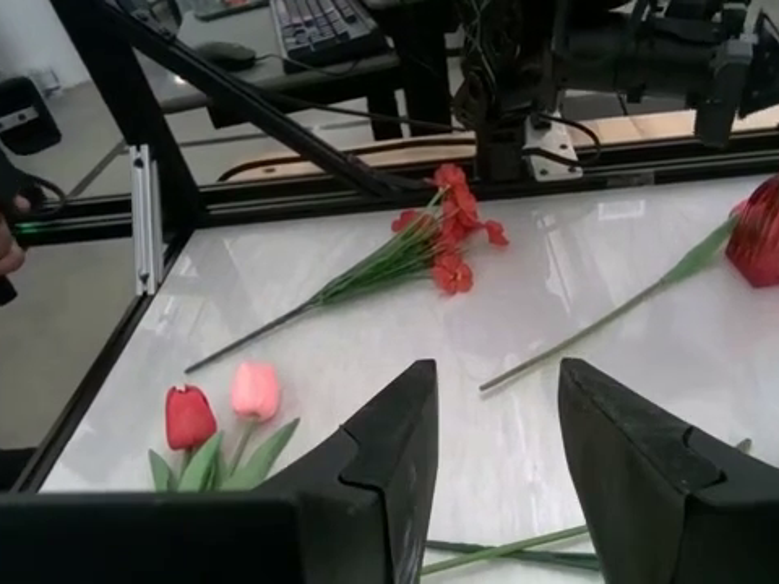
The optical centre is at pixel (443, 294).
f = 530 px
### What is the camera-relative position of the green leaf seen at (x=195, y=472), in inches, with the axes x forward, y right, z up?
(13.4, -6.6, -4.6)

